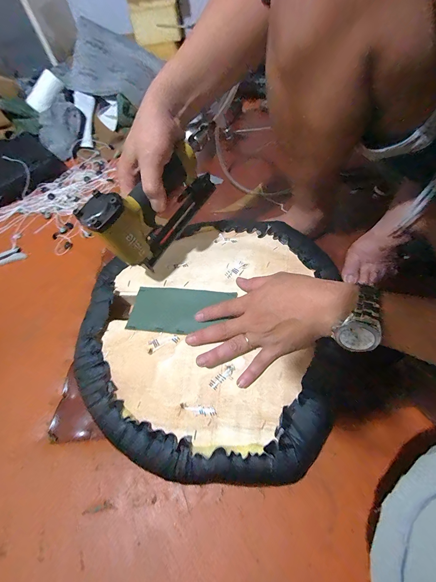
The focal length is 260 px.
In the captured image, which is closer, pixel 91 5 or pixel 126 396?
pixel 126 396

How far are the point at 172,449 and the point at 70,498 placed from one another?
178mm

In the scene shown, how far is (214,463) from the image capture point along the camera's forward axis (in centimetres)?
30.2

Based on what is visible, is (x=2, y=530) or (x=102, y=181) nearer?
(x=2, y=530)

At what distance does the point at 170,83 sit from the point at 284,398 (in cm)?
39.3

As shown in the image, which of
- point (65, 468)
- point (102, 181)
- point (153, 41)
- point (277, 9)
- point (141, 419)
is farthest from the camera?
point (153, 41)

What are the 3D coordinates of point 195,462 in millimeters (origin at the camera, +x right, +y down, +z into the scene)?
(-27, 206, 308)

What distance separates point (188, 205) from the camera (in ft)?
1.326

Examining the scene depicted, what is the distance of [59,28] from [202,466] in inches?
54.19

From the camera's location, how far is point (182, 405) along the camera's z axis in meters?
0.330

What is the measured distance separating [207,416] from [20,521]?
0.300 meters

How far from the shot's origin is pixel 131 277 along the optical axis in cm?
42.0

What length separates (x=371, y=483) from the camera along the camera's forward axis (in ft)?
1.124

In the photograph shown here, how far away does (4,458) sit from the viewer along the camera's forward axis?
0.401 meters

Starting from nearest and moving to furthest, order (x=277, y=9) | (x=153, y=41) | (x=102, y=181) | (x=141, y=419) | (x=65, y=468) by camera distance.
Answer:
1. (x=277, y=9)
2. (x=141, y=419)
3. (x=65, y=468)
4. (x=102, y=181)
5. (x=153, y=41)

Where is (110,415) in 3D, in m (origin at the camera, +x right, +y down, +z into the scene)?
(-0.142, 0.165, 0.339)

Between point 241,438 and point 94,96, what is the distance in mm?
1056

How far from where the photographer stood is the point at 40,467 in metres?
0.381

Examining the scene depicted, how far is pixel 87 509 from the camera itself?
1.133 feet

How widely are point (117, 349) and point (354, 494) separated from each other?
1.252ft

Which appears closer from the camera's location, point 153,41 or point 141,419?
point 141,419

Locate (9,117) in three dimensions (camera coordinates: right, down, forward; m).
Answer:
(-0.646, -0.538, 0.793)

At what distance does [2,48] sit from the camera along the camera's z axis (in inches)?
40.28
